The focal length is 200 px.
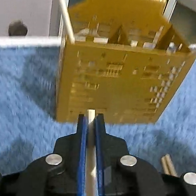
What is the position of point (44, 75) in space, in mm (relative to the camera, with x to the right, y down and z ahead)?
(-85, -36, 316)

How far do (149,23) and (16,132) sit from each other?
0.224m

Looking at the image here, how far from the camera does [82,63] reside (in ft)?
0.643

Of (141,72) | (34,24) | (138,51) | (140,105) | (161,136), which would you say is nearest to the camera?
(138,51)

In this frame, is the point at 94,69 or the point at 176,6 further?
the point at 176,6

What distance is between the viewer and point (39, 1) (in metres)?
1.069

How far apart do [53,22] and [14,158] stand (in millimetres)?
1192

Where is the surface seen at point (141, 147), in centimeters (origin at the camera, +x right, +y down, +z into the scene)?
(5.9, 6.8, 26.9)

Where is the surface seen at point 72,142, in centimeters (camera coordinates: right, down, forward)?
(-1.2, 2.1, 9.3)

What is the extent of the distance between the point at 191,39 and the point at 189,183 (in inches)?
46.30

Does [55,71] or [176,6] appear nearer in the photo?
[55,71]

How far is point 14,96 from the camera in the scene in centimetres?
27.5

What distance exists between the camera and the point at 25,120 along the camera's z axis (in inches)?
10.04

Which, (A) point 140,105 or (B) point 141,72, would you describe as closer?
(B) point 141,72

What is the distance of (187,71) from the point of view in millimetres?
227

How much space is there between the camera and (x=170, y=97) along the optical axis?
10.24 inches

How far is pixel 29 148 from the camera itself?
0.760ft

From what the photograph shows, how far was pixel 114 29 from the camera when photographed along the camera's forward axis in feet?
0.830

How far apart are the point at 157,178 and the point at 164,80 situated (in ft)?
0.590

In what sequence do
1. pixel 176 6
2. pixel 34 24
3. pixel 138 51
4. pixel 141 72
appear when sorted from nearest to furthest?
pixel 138 51 → pixel 141 72 → pixel 176 6 → pixel 34 24

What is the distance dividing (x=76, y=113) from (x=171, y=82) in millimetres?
125

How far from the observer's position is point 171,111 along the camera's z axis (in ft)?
1.065

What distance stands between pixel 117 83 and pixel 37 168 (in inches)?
6.43
